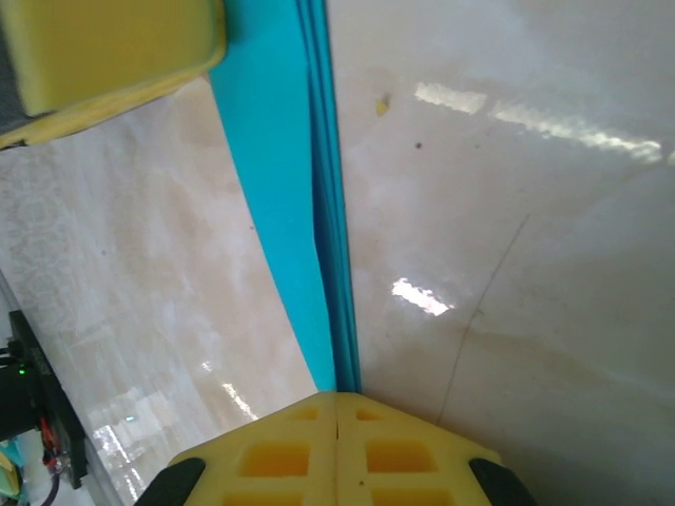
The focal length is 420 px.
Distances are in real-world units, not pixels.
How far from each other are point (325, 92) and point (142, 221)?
0.106 meters

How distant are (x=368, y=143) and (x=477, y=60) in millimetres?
24

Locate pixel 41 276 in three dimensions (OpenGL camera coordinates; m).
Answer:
(-0.225, -0.015, -0.311)

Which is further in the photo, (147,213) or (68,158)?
(68,158)

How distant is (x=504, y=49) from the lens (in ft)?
0.191

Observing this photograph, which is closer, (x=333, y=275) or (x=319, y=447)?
(x=319, y=447)

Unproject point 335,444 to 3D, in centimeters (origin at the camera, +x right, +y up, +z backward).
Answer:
(0.0, -3.1, -6.8)

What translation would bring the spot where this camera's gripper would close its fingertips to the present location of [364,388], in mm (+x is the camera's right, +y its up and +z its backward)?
(5, 7, 3)

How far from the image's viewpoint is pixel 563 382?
0.061 m

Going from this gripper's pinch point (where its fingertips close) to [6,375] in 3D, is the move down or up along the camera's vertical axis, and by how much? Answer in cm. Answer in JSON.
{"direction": "down", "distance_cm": 6.5}

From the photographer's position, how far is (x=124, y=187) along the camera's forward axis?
165mm

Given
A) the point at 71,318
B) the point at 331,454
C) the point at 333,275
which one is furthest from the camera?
the point at 71,318

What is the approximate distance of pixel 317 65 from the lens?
0.081 meters

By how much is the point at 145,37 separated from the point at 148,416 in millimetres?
173

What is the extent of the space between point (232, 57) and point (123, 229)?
0.107 m

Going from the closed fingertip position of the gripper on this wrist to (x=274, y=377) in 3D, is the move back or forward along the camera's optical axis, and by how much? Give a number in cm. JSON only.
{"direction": "forward", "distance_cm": 2.0}

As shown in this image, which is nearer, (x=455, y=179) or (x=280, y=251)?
(x=455, y=179)

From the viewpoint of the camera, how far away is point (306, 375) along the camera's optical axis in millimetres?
103

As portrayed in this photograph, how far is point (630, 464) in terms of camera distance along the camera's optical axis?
0.185ft

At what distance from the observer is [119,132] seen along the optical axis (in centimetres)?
15.8

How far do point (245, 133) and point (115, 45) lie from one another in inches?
1.31

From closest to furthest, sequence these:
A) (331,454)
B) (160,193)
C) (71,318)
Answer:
(331,454), (160,193), (71,318)

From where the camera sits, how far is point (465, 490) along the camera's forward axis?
0.183 feet

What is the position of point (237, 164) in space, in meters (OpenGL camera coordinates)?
(-0.026, 0.024, -0.106)

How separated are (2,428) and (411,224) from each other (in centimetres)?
42.3

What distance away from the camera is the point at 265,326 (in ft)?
0.367

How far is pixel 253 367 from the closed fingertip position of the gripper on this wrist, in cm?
3.7
